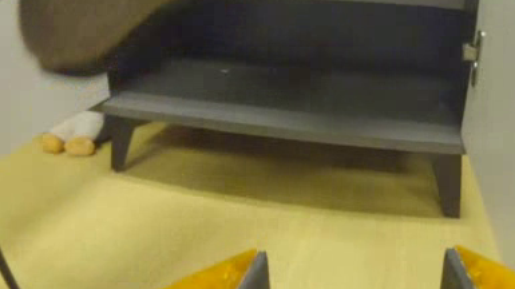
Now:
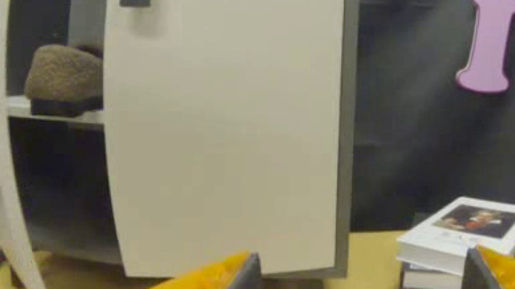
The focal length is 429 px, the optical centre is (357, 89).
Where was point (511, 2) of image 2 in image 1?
out of view
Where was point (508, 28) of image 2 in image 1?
out of view
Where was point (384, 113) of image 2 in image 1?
out of view
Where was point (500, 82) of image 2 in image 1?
out of view
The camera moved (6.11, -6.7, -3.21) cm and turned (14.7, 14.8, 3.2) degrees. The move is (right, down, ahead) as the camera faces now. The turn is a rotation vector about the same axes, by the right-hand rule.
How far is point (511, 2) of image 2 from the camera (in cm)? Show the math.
In image 1: out of view, so can't triangulate
Depth ≈ 101.2 cm
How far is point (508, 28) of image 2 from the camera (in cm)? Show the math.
In image 1: out of view, so can't triangulate
Depth ≈ 102.1 cm
